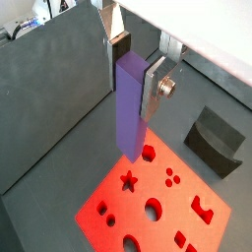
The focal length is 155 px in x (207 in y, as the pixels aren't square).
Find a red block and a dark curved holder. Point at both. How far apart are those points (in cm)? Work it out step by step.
Red block: pixel (157, 202), depth ≈ 32.4 cm
Dark curved holder: pixel (216, 139), depth ≈ 44.1 cm
Gap in the image plane ≈ 21.8 cm
Depth gap = 44.1 - 32.4 = 11.7 cm
Total distance = √(gap in the image plane² + depth gap²) = √(21.8² + 11.7²) = 24.7 cm
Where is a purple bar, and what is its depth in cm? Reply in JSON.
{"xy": [131, 108], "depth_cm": 15.2}
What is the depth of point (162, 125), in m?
0.46
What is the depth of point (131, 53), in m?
0.15
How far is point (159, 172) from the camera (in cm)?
34.3
